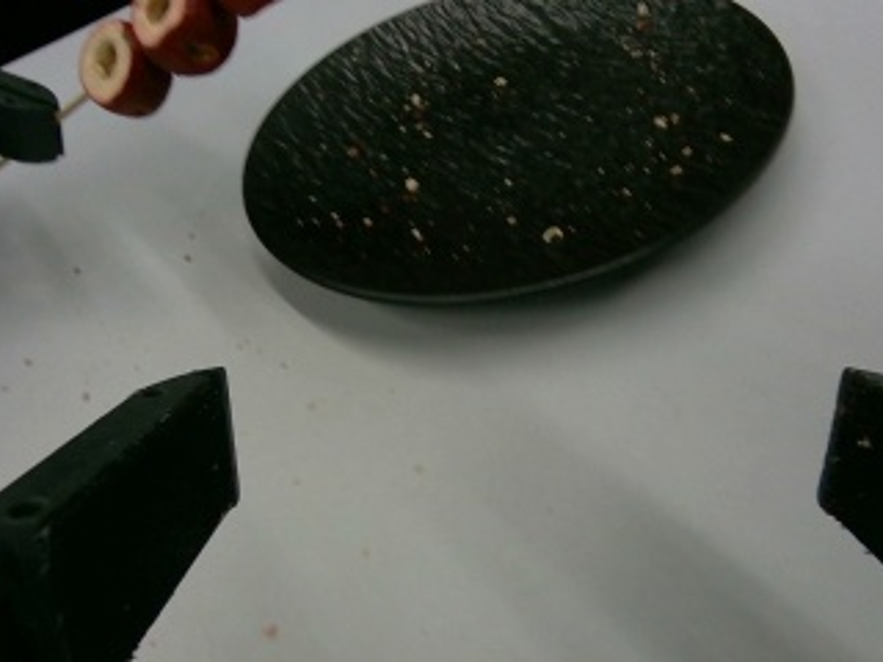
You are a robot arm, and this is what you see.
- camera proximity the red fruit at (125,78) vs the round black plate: the red fruit
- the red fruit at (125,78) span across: 0.030 meters
